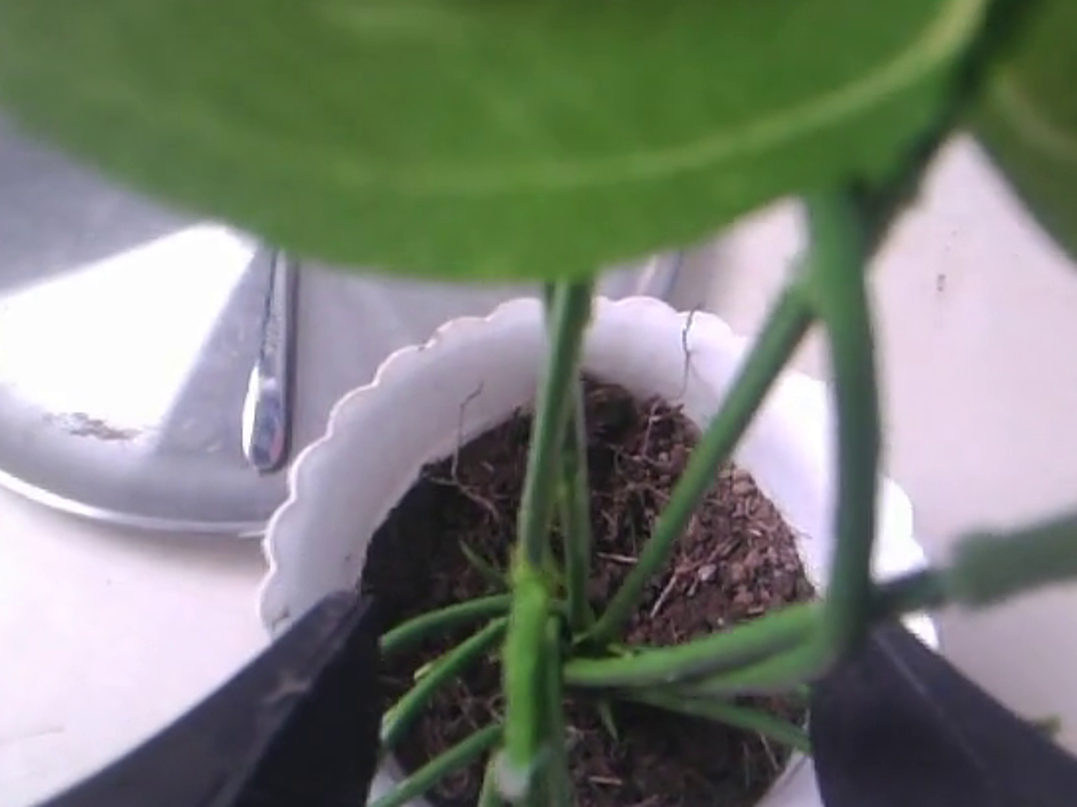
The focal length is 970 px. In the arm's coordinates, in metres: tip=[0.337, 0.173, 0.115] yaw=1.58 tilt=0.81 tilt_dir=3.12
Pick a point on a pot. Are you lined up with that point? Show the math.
Pot: at (371, 446)
Going straight down, the gripper lands at: (580, 737)
Error right in the image ≈ -0.040 m
Error up in the image ≈ 0.046 m
Image right, in the arm's axes = (cos(yaw), sin(yaw)) = (cos(1.58), sin(1.58)) = (-0.009, 1.000)
Image up, in the arm's axes = (-sin(yaw), cos(yaw)) = (-1.000, -0.009)
Move = error right × image right + error up × image up = -0.040 × (-0.009, 1.000) + 0.046 × (-1.000, -0.009) = (-0.046, -0.040) m
New position = tip + move = (0.337, 0.173) + (-0.046, -0.040) = (0.291, 0.133) m
Distance to move = √((-0.046)² + (-0.040)²) = 0.061 m
Lined up (within 0.02 m)? 0.061 ≥ 0.02, so no
